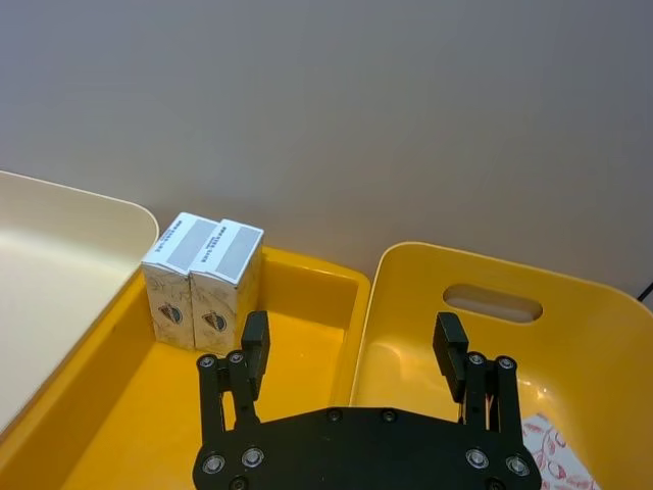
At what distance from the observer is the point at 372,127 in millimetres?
264

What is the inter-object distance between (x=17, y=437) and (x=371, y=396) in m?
0.240

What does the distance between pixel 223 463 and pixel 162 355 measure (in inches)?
9.96

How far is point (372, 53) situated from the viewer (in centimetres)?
23.5

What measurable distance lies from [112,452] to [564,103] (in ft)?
1.217

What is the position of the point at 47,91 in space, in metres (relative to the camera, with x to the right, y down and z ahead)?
(-0.217, -0.119, 0.306)

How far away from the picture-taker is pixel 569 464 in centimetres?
27.7

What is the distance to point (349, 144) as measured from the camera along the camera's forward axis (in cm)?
27.6

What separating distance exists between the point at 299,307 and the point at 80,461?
0.646ft

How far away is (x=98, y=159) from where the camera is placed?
13.36 inches

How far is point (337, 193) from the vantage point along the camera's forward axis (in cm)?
30.4

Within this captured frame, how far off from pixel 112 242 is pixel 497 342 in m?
0.371

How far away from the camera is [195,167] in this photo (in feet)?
1.051

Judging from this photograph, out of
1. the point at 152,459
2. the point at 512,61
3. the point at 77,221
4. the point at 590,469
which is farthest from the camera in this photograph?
the point at 77,221

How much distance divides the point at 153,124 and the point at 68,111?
0.075 m

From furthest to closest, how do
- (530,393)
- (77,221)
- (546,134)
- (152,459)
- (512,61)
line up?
(77,221), (530,393), (152,459), (546,134), (512,61)

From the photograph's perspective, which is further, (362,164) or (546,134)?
(362,164)

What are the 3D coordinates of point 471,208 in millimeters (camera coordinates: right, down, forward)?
(102, -26, 285)

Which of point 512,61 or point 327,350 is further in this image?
point 327,350

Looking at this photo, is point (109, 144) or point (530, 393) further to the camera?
point (530, 393)

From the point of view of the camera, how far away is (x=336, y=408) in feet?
0.405

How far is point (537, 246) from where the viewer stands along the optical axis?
0.292 meters

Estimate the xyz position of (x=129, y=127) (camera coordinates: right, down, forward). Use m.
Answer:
(-0.155, -0.092, 0.310)
